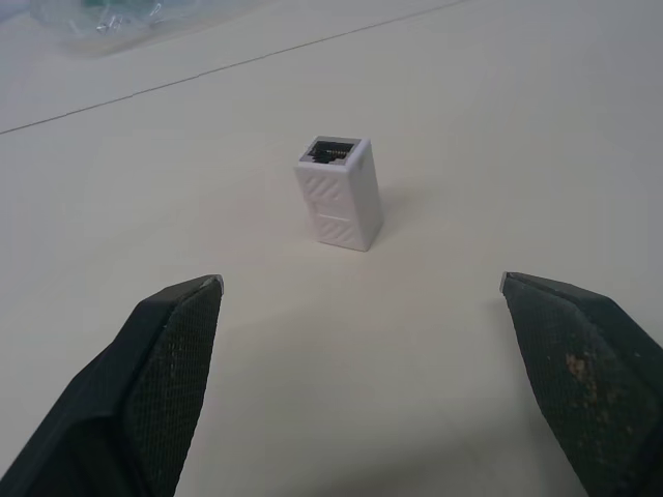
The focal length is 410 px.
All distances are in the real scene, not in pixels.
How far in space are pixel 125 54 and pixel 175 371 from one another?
39.1 centimetres

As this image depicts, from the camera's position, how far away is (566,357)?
7.3 centimetres

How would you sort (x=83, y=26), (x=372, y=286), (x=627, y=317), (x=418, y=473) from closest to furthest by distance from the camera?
(x=627, y=317) → (x=418, y=473) → (x=372, y=286) → (x=83, y=26)

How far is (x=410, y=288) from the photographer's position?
0.13 metres

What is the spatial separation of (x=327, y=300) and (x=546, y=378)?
0.07m

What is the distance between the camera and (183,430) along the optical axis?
73 millimetres

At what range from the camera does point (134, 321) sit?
0.232 feet

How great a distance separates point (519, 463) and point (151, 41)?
1.397 ft

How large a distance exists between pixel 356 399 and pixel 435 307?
36mm

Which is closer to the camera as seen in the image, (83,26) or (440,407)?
(440,407)

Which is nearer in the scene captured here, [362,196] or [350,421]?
[350,421]

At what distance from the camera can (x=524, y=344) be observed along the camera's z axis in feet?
0.29

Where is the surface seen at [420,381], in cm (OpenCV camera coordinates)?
(2.3, 3.4, 10.4)

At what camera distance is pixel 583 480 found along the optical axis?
0.07 meters

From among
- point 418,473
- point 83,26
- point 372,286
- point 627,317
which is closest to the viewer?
point 627,317

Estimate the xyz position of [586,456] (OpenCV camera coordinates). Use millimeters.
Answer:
(42, 34, 67)

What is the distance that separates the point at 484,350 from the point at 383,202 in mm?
70

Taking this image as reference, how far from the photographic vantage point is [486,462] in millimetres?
89

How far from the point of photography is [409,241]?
0.461 ft

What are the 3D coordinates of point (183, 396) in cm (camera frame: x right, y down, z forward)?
(-2.7, 2.7, 7.4)

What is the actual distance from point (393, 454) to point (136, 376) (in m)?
0.06

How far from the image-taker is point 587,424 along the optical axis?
6.7 centimetres
